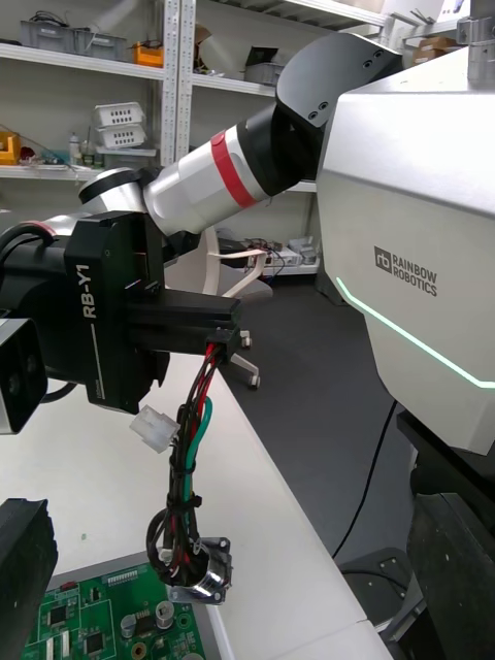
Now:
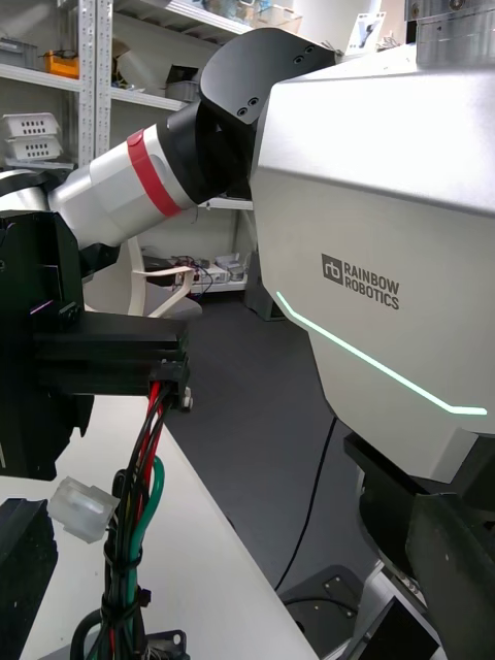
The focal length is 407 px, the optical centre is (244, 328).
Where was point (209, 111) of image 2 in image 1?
[284, 114]
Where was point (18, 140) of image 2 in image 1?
[107, 129]
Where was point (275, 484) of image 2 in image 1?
[337, 465]
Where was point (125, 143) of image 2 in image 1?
[209, 143]
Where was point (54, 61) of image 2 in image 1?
[141, 52]
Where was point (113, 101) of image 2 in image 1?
[194, 87]
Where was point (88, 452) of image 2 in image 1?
[167, 414]
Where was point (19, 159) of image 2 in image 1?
[108, 147]
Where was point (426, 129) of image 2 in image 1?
[465, 143]
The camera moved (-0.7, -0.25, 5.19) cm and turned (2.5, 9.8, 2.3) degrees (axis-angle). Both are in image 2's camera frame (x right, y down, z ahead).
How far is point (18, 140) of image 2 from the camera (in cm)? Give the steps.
In image 1: (107, 129)
Lens distortion: small
Corrected for the turn = (107, 129) rotated by (-2.5, -9.8, -2.3) degrees = (20, 143)
Parallax in y = 143 − 140 = 3 px, too small to triangulate
Estimated depth ≈ 242.9 cm
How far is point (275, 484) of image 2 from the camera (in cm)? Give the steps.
In image 1: (337, 465)
Lens distortion: small
Corrected for the turn = (337, 465) rotated by (-2.5, -9.8, -2.3) degrees = (272, 479)
Parallax in y = 479 − 484 = -5 px, too small to triangulate
Estimated depth ≈ 178.7 cm
